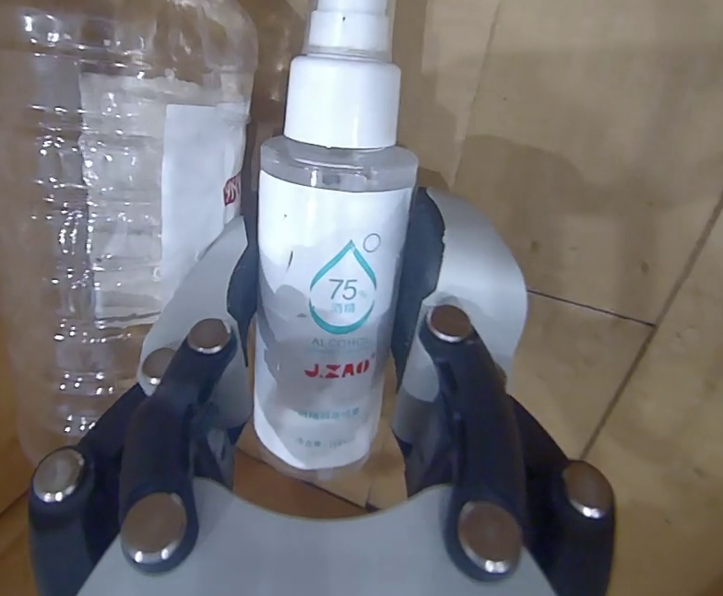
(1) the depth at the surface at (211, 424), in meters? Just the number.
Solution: 0.080
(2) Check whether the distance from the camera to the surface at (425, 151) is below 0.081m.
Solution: no
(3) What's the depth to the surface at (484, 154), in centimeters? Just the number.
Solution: 11.0
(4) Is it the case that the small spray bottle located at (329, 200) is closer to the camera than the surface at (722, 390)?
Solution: yes
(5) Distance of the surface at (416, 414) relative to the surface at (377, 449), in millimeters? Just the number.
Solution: 87
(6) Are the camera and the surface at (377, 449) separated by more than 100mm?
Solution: yes
